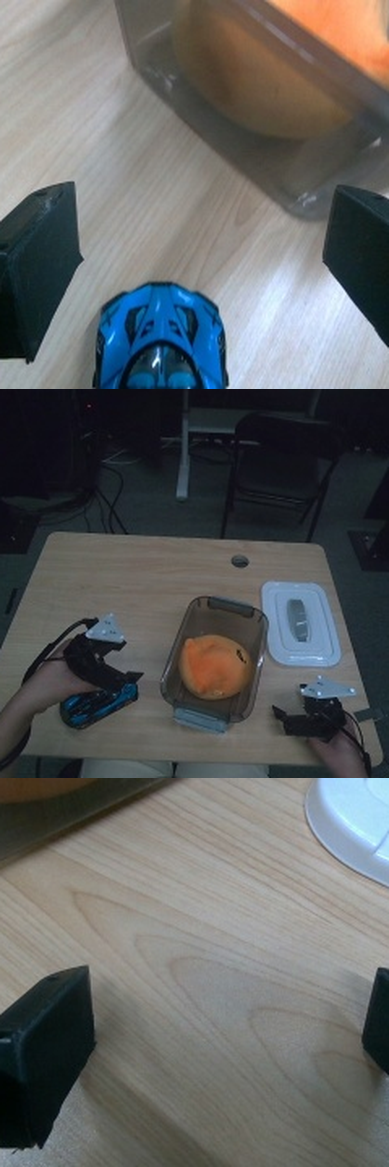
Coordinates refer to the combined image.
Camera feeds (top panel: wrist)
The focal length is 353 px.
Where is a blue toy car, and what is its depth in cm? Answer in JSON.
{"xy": [161, 336], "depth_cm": 18.0}
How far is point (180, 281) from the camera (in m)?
0.214
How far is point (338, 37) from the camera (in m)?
0.161
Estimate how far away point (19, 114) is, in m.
0.254
